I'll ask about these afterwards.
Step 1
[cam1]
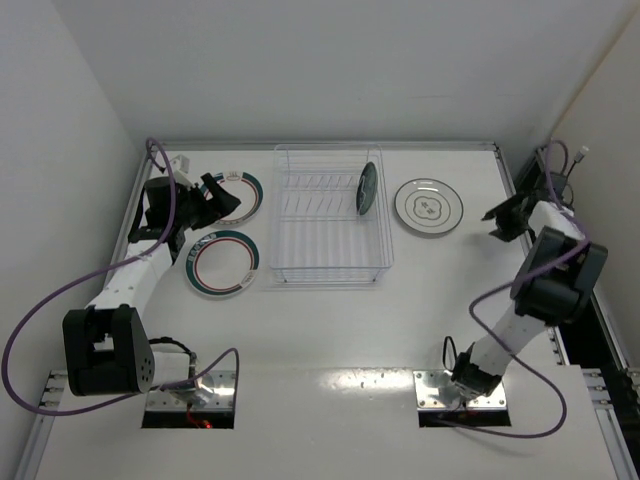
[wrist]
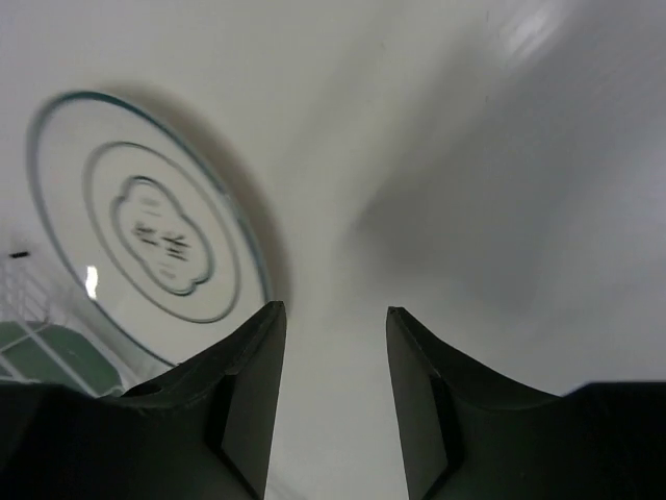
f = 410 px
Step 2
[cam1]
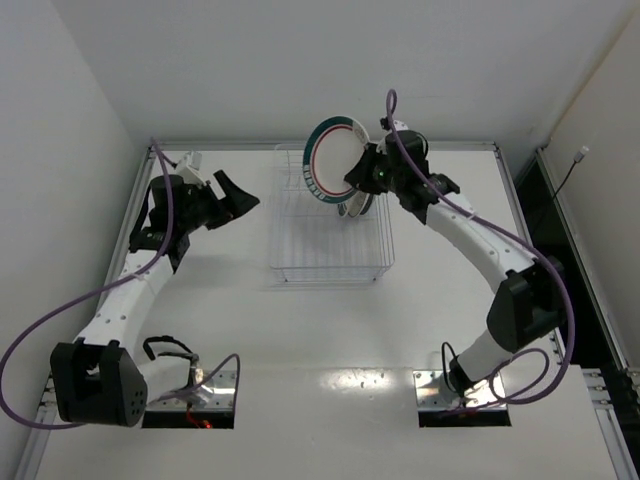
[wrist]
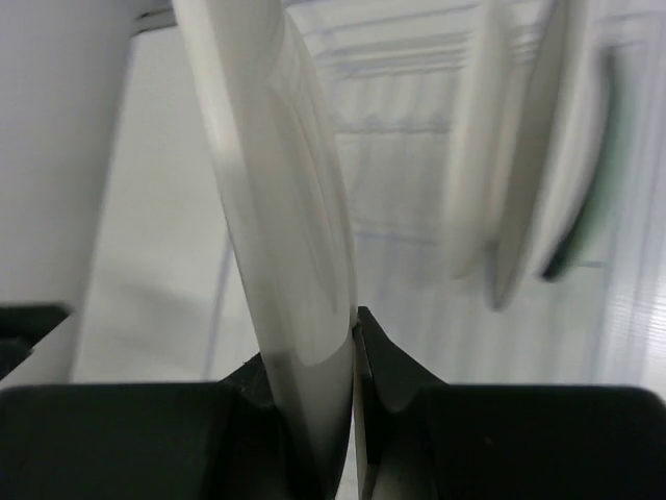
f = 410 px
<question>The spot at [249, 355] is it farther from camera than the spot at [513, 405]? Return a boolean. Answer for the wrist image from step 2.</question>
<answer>true</answer>
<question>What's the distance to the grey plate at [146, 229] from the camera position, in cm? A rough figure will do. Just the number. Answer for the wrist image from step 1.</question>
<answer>29</answer>
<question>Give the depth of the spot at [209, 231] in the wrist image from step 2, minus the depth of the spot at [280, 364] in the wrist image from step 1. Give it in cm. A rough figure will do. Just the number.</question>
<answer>40</answer>
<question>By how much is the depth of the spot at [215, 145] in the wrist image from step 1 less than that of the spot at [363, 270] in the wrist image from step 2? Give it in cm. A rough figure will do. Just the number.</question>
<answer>19</answer>
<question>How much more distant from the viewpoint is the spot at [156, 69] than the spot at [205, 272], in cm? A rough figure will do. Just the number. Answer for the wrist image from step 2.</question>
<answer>11</answer>
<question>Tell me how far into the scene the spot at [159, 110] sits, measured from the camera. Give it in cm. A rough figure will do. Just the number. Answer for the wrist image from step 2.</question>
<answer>63</answer>
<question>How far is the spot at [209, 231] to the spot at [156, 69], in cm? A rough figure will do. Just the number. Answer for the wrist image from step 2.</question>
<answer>31</answer>
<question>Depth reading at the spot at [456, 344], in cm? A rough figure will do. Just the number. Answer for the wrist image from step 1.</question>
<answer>21</answer>
